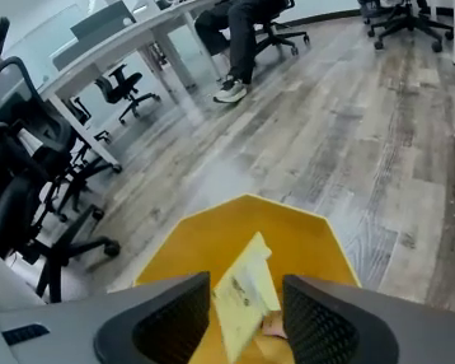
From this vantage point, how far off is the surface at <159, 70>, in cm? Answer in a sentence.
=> From the viewpoint of this photo, the surface at <159, 70> is 222.2cm away.
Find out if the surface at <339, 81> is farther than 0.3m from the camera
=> Yes
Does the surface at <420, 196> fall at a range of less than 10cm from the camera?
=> No
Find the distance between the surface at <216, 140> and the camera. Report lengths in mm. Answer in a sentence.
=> From the lens, the surface at <216, 140> is about 926mm away.
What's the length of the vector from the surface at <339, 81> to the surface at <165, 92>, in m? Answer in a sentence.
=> The surface at <339, 81> and the surface at <165, 92> sit about 2.357m from each other.
